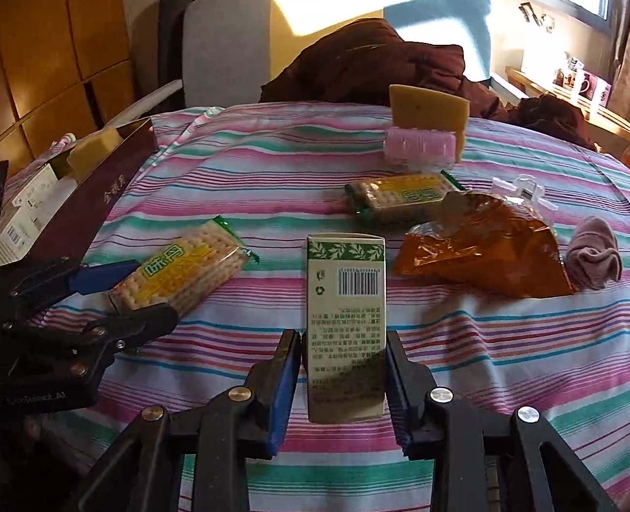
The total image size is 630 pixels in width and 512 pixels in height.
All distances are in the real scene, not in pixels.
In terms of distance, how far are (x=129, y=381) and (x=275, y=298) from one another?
0.108 m

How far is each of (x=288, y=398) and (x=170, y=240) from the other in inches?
7.37

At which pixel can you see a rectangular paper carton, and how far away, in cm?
[345, 316], 10.3 cm

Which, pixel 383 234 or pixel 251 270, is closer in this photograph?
pixel 251 270

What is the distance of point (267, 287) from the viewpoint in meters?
0.190

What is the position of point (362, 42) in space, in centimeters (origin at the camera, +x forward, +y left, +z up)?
(40.3, -7.3, 36.3)

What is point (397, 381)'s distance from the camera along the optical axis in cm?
8.3

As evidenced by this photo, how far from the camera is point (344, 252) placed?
0.353 ft

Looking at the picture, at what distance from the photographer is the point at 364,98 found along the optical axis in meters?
0.416

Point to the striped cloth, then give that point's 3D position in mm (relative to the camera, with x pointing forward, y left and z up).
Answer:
(509,355), at (141, -114, -59)

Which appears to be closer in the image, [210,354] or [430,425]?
[430,425]

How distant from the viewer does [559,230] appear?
0.216 m

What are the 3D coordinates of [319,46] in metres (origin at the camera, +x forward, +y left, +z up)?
(0.452, 0.000, 0.390)

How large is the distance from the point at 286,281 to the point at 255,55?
3.220ft

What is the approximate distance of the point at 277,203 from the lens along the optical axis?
0.254 meters

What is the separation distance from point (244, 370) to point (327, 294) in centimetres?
7.8

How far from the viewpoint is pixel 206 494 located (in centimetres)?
4.2

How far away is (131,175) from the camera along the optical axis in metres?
0.293

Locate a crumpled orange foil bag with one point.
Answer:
(485, 249)

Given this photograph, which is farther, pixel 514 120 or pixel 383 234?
pixel 514 120

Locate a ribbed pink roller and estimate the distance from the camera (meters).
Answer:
[420,146], 0.231 meters
